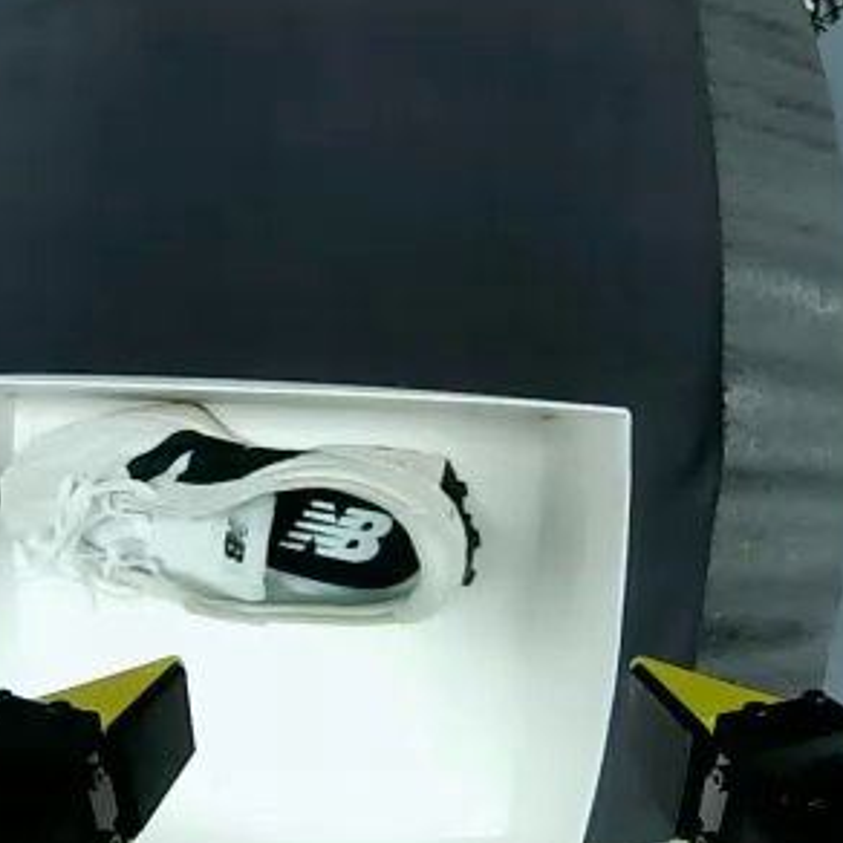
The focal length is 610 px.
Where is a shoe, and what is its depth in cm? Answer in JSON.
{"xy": [142, 498], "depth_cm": 28.9}
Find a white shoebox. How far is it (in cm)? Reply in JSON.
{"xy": [373, 815], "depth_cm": 36.6}
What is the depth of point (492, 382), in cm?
36.2
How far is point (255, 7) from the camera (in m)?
0.363
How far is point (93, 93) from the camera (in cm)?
36.7
